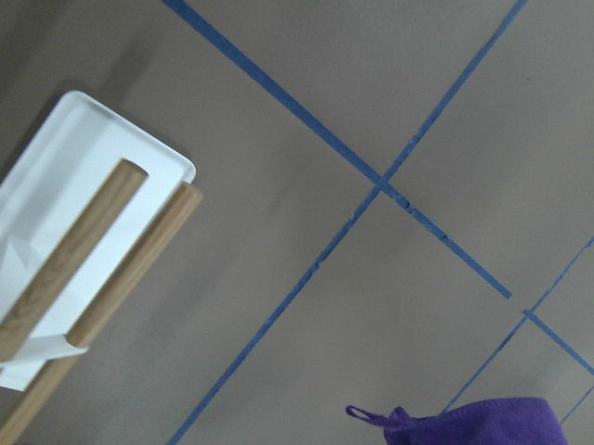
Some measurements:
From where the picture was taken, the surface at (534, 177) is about 0.54 meters away.
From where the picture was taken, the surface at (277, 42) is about 0.34 meters away.
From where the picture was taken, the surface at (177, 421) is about 0.46 meters away.
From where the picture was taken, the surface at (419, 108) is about 0.42 meters away.
